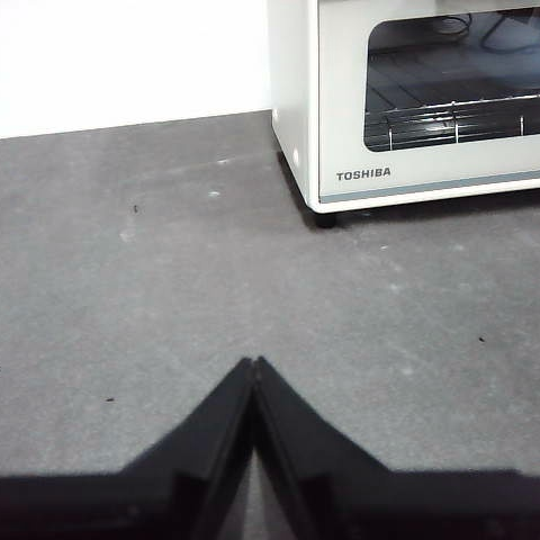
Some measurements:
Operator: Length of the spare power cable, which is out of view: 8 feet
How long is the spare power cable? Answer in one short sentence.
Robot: The spare power cable is 8 feet long.
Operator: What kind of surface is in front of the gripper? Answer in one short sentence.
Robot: It is a flat, dark grey surface with a few small specks and marks.
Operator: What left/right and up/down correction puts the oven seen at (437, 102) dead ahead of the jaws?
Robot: 0.130 m right and 0.055 m up.
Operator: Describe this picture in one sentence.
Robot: A white Toshiba toaster oven stands at the upper right of a mostly bare grey surface, with a dark gripper at the bottom of the view.
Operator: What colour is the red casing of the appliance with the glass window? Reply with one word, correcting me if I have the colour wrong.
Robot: White
